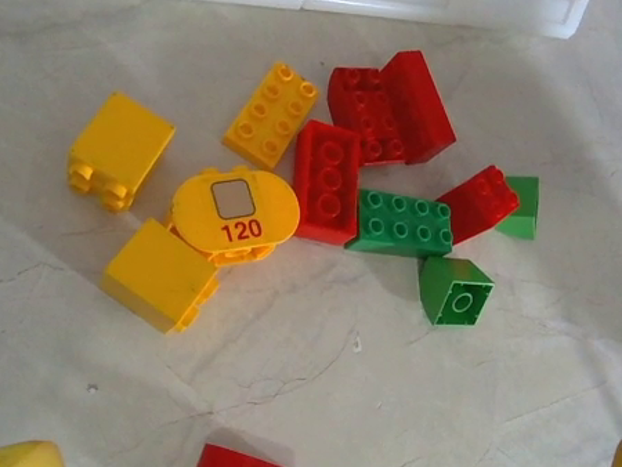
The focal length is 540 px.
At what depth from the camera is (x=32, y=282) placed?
0.24 metres

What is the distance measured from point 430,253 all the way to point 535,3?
0.22 metres

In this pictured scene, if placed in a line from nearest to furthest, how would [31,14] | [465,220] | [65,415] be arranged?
[65,415]
[31,14]
[465,220]

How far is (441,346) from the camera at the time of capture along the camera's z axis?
0.32 m

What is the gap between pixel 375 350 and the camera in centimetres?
30.3

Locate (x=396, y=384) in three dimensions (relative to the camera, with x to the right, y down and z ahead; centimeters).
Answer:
(4.8, 8.6, 30.1)

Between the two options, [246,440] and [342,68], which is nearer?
[246,440]

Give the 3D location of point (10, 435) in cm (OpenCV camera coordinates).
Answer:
(-12.3, 8.3, 22.1)

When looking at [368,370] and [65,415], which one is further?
[368,370]

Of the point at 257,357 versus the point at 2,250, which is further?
the point at 257,357

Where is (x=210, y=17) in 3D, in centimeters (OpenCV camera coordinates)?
(-5.9, -12.7, 32.7)

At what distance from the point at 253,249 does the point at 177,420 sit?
3.56 inches

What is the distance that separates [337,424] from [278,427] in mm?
33

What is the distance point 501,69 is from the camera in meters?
0.43

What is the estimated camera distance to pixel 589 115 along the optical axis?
1.502ft

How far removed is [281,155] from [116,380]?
5.67 inches

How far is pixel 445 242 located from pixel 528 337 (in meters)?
0.10

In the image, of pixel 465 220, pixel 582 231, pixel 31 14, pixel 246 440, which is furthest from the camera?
pixel 582 231

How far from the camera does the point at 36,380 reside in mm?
231

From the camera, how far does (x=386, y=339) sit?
0.31m

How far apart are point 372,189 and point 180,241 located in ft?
0.39

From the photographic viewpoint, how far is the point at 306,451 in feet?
0.88

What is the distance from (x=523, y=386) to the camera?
1.110 ft
